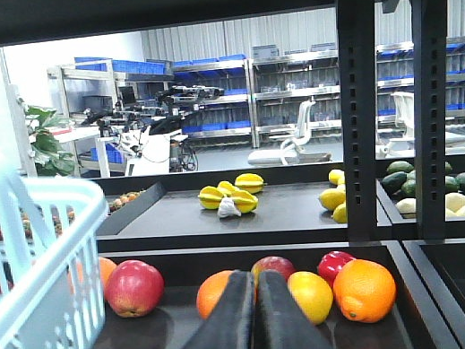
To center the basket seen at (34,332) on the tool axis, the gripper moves 15.0 centimeters to the left and 12.6 centimeters down.
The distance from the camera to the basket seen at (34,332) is 30.3 centimeters.
